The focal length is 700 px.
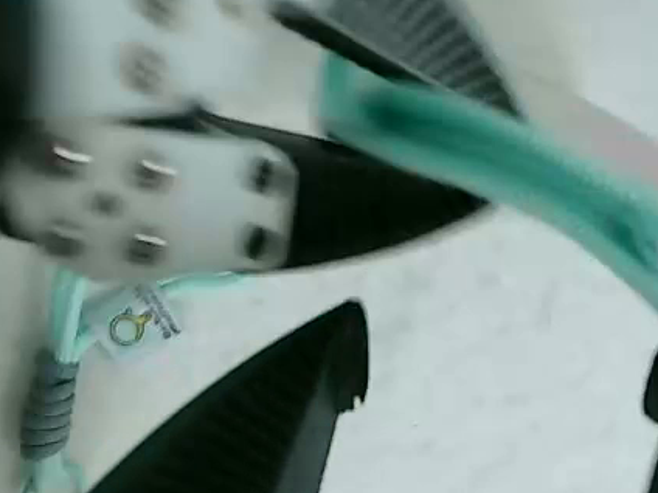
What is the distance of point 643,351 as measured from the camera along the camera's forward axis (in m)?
0.33

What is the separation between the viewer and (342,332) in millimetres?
133

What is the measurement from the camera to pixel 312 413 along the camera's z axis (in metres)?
0.11

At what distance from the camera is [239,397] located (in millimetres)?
111

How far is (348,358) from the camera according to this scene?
13.5cm

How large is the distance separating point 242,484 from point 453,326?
0.23 meters

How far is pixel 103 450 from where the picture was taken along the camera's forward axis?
0.28 meters

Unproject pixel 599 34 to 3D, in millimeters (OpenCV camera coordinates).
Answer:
(125, -98, 312)

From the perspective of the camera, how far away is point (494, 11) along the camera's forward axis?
298mm

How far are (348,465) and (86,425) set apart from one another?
0.11 m

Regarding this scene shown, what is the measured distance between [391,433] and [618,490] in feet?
0.42

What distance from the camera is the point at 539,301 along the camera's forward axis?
32.3cm

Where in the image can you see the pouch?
(627,231)

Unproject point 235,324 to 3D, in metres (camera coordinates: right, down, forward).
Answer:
(-0.037, 0.031, 0.284)
